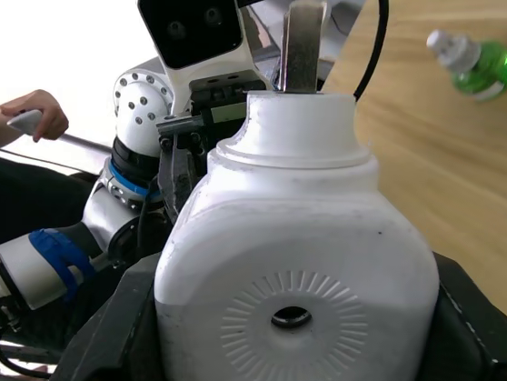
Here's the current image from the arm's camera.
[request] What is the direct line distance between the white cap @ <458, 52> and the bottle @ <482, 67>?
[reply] roughly 1.1 inches
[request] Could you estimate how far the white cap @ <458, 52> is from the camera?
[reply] roughly 11.2 inches
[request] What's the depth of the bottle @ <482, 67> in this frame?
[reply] roughly 11.4 inches
